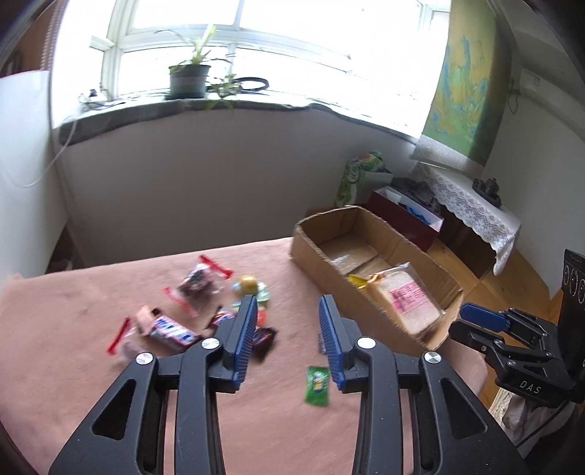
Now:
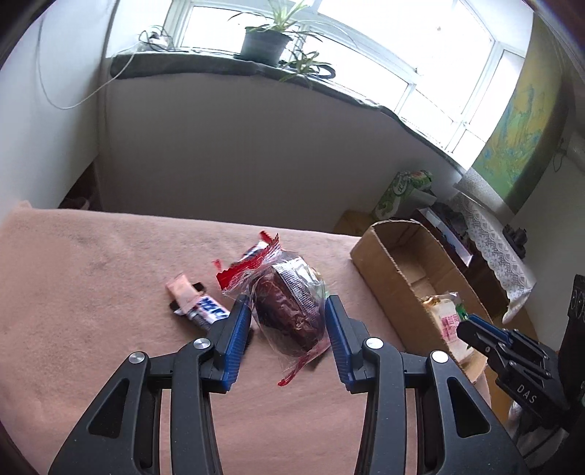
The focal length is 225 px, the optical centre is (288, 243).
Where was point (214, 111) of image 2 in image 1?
[157, 154]
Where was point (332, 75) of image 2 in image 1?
[266, 85]
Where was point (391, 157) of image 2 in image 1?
[335, 149]
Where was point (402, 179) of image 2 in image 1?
[352, 167]
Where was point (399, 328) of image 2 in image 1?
[346, 311]
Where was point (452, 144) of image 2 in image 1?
[402, 118]
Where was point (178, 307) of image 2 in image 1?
[142, 330]
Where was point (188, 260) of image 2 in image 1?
[148, 292]
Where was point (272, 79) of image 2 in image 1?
[199, 111]
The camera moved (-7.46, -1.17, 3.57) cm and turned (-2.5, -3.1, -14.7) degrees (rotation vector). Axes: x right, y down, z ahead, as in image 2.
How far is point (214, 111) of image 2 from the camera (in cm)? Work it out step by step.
Same point in image 1: (157, 154)
Lens distortion: too large to triangulate
Depth ~ 52.4 cm
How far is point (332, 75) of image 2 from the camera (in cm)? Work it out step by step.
Same point in image 1: (266, 85)
Lens distortion: too large to triangulate
Depth ~ 96.0 cm
